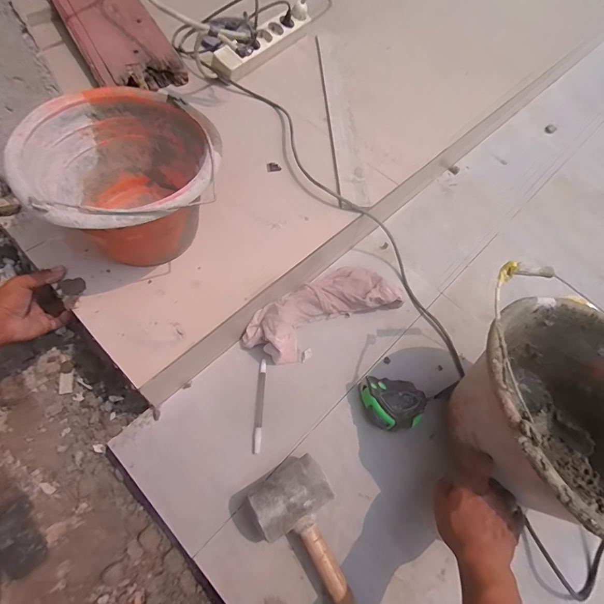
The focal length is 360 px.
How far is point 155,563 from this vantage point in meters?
0.506

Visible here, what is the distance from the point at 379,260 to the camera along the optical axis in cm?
73.5

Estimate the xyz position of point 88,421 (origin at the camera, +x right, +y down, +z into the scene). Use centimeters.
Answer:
(-34.5, 19.3, 58.8)

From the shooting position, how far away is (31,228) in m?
0.577

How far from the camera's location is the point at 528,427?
375 millimetres

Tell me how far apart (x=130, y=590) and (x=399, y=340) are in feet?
1.794

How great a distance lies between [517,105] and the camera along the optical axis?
3.310ft

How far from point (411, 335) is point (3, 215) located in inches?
27.85

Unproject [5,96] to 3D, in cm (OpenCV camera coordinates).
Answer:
(-45.6, -31.7, 56.0)

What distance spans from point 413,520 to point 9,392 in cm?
66.4

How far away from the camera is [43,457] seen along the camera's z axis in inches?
22.29

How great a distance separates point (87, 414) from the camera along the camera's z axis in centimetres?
59.9

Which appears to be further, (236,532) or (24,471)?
(24,471)

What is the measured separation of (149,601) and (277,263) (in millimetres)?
505

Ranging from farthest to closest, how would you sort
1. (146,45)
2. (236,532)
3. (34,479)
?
(146,45) → (34,479) → (236,532)

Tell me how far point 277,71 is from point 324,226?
0.459 meters

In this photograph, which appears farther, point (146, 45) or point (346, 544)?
point (146, 45)

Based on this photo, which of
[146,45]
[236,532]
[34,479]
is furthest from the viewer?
[146,45]

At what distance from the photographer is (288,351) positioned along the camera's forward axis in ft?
2.049

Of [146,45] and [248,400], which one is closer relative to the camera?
[248,400]

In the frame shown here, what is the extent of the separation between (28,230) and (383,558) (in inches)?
28.50

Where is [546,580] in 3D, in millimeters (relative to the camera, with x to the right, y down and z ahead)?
(335, 382, 498)

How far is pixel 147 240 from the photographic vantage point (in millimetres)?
502
